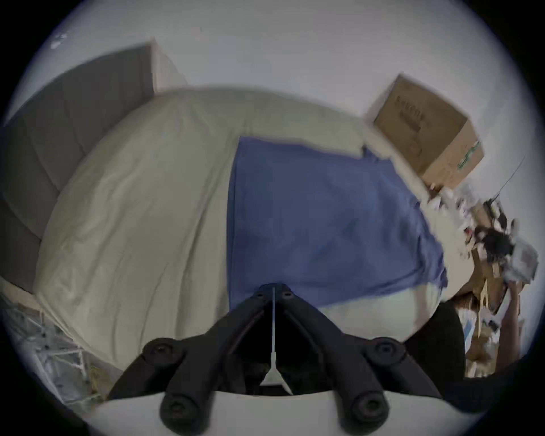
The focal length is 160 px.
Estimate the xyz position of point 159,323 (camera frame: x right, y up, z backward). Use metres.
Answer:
(-0.159, -0.147, -0.158)

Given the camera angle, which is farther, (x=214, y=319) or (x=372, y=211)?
(x=372, y=211)

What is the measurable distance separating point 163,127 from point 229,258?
1.567 ft

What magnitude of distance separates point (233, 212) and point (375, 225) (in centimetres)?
31.4

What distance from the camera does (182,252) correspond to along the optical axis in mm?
220

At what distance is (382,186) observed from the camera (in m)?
0.416

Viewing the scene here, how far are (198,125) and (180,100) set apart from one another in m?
0.339

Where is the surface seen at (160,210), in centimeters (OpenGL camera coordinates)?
(-20.4, 1.5, -24.7)

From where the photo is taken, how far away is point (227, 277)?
0.218 m

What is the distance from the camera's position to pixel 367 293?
0.237 meters

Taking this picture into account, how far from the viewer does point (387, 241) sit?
30.7cm

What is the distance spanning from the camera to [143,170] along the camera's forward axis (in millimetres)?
284

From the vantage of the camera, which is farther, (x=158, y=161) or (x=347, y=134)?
(x=347, y=134)

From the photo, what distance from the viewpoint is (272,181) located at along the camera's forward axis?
0.331 metres

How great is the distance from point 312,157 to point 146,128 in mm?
546

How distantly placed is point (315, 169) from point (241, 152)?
0.615 feet

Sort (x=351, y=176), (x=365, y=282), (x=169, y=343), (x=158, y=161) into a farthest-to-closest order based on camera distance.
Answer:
(x=351, y=176) > (x=158, y=161) > (x=365, y=282) > (x=169, y=343)

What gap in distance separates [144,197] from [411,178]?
0.966m

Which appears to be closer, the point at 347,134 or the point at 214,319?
the point at 214,319

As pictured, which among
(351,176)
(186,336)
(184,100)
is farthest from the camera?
(184,100)

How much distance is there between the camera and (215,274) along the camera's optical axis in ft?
0.708

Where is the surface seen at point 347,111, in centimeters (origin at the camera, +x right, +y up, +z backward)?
(50.3, 72.0, -85.5)

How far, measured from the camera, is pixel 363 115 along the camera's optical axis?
0.902 metres
